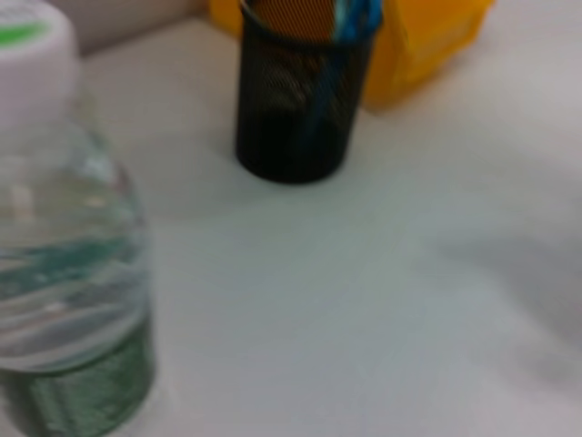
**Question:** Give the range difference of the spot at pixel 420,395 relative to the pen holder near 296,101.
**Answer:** -6.5 centimeters

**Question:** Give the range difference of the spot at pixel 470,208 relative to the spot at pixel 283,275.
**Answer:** 6.1 centimeters

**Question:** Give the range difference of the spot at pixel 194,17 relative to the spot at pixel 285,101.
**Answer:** 18.7 centimeters

